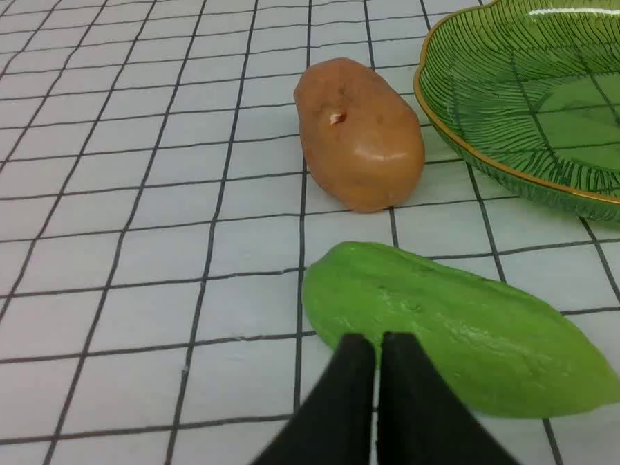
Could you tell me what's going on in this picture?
A lumpy brown object that looks like a potato and a long green object lie on a white surface with dark grid lines, near a green dish with a gold-coloured rim and a dark, blurry gripper.
Depth to the potato at (361, 133), please. Measure in cm.
29.7 centimetres.
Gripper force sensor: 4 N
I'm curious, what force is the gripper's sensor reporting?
The gripper's force sensor reads 4 N.
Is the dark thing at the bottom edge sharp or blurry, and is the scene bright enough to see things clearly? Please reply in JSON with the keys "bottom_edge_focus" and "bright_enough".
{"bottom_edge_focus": "blurry", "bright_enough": true}
The potato at (361, 133) width (cm)?
6.2 centimetres.
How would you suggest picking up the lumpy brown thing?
Grip gently around its sides.
